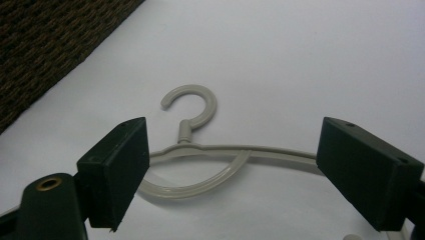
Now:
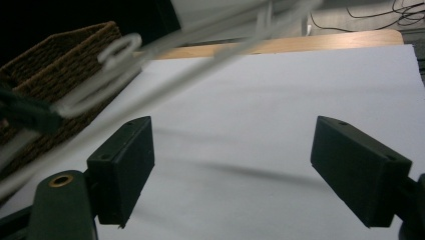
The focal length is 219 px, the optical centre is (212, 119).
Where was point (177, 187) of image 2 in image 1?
[202, 163]
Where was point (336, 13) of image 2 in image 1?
out of view
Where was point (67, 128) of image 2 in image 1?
[55, 64]
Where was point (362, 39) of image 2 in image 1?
out of view
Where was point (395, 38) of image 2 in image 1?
out of view
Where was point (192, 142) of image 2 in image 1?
[220, 105]
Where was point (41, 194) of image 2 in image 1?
on the gripper
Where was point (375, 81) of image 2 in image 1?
out of view
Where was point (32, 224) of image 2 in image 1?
on the gripper
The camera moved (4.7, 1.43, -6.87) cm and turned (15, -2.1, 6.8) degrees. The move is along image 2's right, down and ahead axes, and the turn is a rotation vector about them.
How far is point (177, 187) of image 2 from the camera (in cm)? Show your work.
Match in image 1: (202, 163)
Lens distortion: small
Corrected for the turn = (202, 163) rotated by (-15, 2.1, -6.8) degrees = (219, 228)
Shift in x = 219 - 177 = 42 px
Pixels from centre = 219 - 212 = 7 px
Depth = (focal length * move right - pixels from centre * move ahead) / shift = (219 * 4.7 - 7 * (-6.87)) / 42 = (1029.3 - (-48.09)) / 42 = 1077.39 / 42 = 25.7 cm
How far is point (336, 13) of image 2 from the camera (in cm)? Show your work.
Match in image 1: out of view, so can't triangulate
Depth by eye ≈ 142.5 cm
